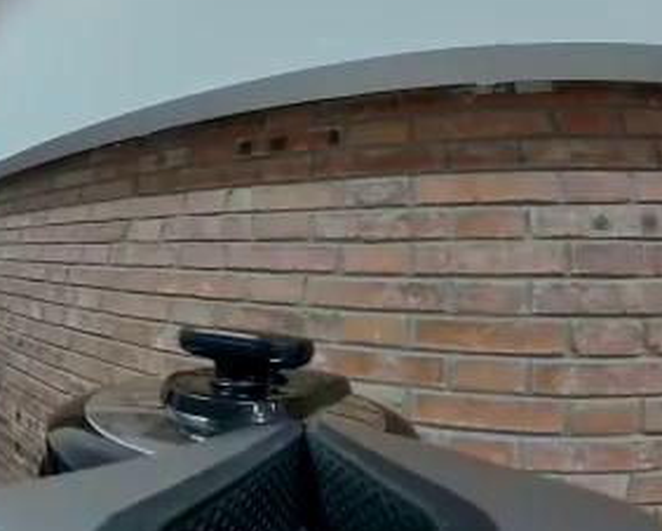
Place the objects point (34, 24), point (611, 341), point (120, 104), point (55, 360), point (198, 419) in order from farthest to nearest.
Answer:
point (34, 24) > point (55, 360) > point (120, 104) > point (611, 341) > point (198, 419)

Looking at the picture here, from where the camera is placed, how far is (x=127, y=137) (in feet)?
2.54

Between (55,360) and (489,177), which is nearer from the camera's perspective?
(489,177)

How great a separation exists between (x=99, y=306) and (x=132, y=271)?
14.4cm

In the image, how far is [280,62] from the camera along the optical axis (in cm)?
52.9

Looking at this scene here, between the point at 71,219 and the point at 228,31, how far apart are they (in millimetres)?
709

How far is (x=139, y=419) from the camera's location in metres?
0.19

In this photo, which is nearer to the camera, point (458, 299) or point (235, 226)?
point (458, 299)

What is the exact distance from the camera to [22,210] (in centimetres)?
100.6

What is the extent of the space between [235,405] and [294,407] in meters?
0.04

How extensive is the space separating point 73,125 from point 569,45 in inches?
39.87

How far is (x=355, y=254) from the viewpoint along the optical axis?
591 millimetres

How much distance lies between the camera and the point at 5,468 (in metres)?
0.87

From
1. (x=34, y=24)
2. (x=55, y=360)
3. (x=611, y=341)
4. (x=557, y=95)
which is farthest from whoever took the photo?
(x=34, y=24)

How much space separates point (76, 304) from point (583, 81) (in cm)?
122.6

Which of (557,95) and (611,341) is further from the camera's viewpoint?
(557,95)

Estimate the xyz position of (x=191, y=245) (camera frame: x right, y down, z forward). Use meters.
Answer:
(-0.291, -0.041, 0.709)

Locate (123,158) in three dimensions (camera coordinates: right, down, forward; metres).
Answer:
(-0.550, -0.284, 0.836)

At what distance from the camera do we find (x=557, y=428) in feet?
1.48

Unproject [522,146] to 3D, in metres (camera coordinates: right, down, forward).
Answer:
(0.311, -0.189, 0.527)

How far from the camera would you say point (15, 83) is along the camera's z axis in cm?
92.7

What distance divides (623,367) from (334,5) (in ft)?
2.35

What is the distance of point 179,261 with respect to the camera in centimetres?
71.3
